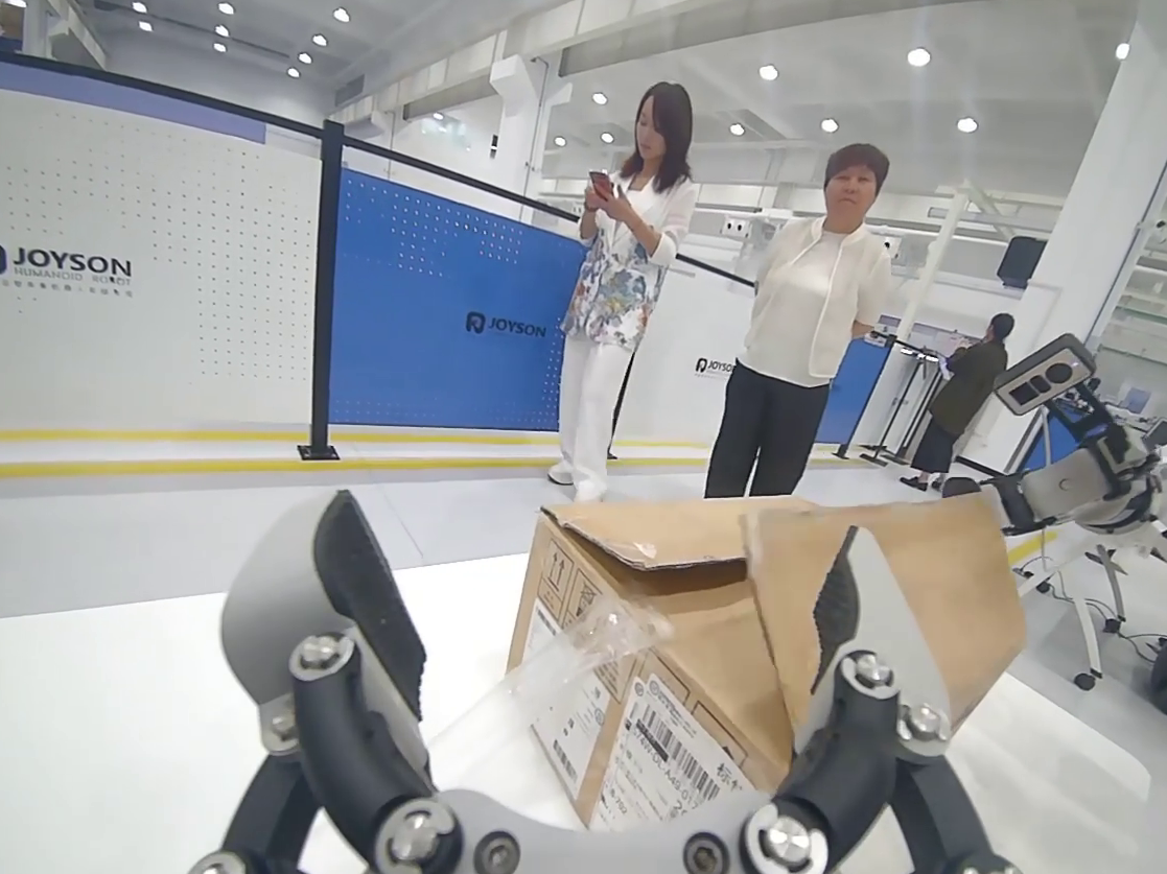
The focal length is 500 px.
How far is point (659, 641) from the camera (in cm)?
25.9
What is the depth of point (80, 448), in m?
1.57
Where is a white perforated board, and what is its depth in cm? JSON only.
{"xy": [211, 220], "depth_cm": 151.1}
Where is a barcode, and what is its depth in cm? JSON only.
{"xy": [661, 734], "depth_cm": 25.7}
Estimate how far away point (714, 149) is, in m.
6.12
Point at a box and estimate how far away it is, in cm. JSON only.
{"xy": [699, 714], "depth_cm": 23.6}
